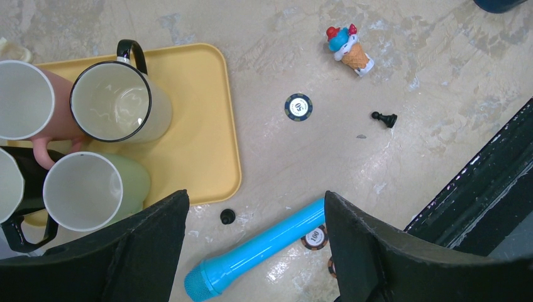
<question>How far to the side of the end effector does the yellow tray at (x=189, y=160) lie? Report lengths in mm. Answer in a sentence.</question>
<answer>The left-right offset of the yellow tray at (x=189, y=160) with respect to the end effector is 105 millimeters left.</answer>
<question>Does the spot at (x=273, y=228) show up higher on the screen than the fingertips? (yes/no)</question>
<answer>No.</answer>
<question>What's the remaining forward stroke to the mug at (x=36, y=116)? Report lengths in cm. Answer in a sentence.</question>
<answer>Along the tool axis, the mug at (x=36, y=116) sits beyond the tool tip by 14.4 centimeters.</answer>
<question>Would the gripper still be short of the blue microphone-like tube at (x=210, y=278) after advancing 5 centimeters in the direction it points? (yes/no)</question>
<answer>No.</answer>
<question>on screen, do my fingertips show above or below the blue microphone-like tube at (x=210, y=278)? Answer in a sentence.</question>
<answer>The fingertips appear above the blue microphone-like tube at (x=210, y=278) in the photo.</answer>
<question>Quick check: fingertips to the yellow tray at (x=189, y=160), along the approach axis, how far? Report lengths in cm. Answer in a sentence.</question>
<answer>The approach-axis offset between the TCP and the yellow tray at (x=189, y=160) is 16.4 centimeters.</answer>
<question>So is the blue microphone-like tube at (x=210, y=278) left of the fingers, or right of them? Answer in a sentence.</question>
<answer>Measured against the claw, the blue microphone-like tube at (x=210, y=278) lies left.</answer>
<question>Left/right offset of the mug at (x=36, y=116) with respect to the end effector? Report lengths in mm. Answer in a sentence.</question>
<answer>For the fingers to line up with the mug at (x=36, y=116), the hand should shift 247 millimeters left.</answer>
